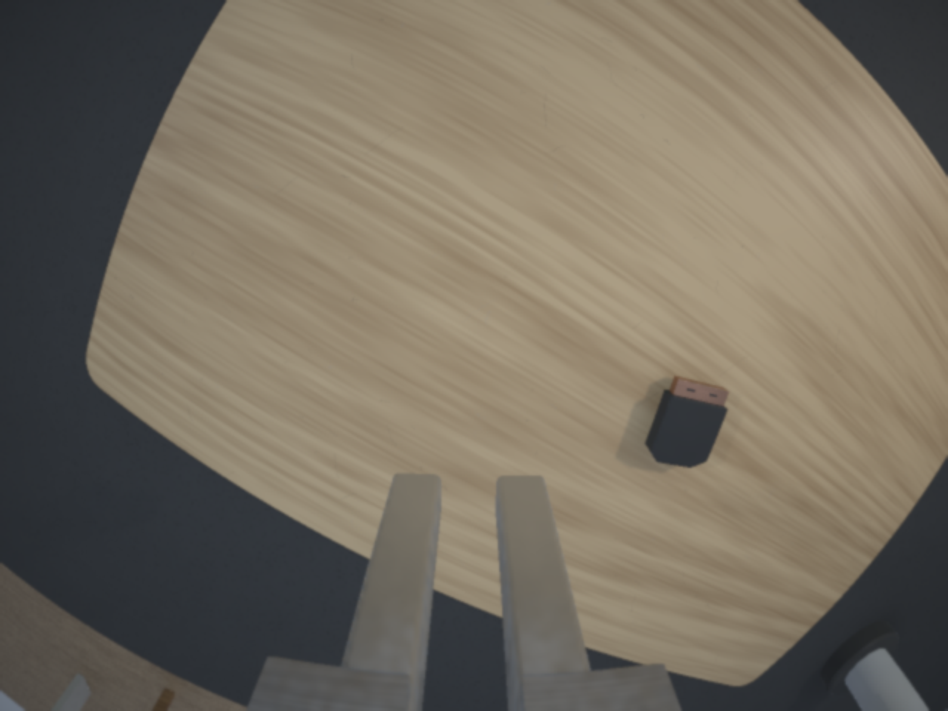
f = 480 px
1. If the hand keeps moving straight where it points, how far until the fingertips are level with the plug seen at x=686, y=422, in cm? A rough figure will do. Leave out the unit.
9
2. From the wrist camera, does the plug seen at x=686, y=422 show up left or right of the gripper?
right
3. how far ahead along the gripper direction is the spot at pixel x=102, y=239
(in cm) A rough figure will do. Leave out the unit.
11
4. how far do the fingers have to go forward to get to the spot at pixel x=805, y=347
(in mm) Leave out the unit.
98
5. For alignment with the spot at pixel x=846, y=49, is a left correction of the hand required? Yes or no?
no
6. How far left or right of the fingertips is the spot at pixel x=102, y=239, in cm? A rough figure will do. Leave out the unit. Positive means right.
-21
